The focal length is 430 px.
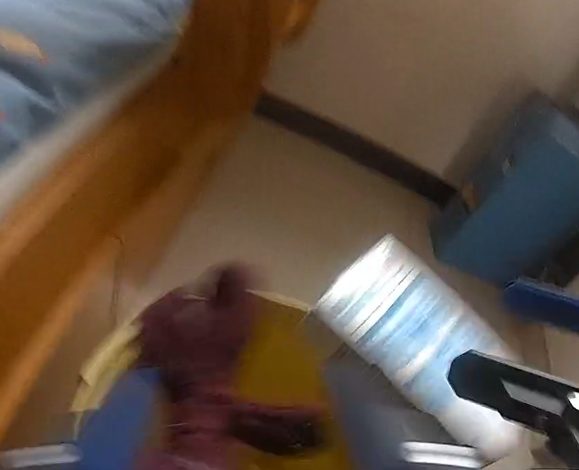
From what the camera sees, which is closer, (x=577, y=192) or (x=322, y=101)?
(x=577, y=192)

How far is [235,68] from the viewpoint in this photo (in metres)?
0.436

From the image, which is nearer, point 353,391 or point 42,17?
point 353,391

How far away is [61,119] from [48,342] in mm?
174

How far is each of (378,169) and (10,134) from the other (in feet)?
3.286

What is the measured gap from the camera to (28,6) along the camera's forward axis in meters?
0.288

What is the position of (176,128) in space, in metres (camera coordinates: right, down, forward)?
(-0.128, -0.126, 0.473)

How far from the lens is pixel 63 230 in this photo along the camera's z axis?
11.16 inches

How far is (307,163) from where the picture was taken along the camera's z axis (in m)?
1.040

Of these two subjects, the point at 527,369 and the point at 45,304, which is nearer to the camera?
the point at 527,369

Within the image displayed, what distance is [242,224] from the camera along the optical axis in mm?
817

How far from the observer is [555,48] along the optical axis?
82.1 cm

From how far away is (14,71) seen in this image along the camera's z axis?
0.238m

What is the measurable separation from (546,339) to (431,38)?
0.745 m

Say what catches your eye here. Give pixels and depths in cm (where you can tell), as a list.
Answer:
- blue box (528, 192): 82.8 cm
- carton (419, 344)
- dark red cloth (212, 427)

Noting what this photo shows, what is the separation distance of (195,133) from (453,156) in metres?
0.782

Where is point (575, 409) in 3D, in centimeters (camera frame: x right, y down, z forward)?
(8.7, 4.9, 9.8)

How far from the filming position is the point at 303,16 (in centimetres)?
65.2
